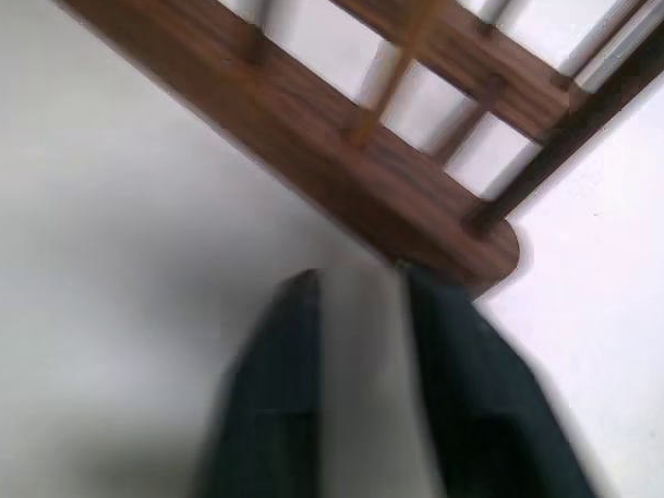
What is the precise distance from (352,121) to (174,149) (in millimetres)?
49

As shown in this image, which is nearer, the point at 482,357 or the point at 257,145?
the point at 482,357

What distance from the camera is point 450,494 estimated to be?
0.229 ft

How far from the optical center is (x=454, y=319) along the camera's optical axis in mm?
72

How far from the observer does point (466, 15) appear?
0.609 feet

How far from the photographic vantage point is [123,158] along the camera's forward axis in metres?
0.111

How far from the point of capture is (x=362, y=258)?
0.112m

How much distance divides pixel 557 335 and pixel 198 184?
3.99 inches

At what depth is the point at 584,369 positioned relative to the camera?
11.1 centimetres

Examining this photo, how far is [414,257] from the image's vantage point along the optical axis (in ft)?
0.363

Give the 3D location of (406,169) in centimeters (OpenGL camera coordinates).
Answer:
(1.9, 2.0, -11.0)

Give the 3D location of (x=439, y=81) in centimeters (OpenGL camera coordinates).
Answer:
(4.4, 6.9, -17.8)

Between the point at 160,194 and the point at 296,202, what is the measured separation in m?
0.035

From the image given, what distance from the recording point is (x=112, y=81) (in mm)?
120

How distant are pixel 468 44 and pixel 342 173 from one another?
109 millimetres

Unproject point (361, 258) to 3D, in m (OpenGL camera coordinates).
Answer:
(0.008, -0.003, -0.112)

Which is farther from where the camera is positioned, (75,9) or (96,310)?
(75,9)

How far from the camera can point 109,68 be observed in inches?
4.82

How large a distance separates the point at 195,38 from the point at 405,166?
7.0cm

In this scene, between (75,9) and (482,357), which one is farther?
(75,9)
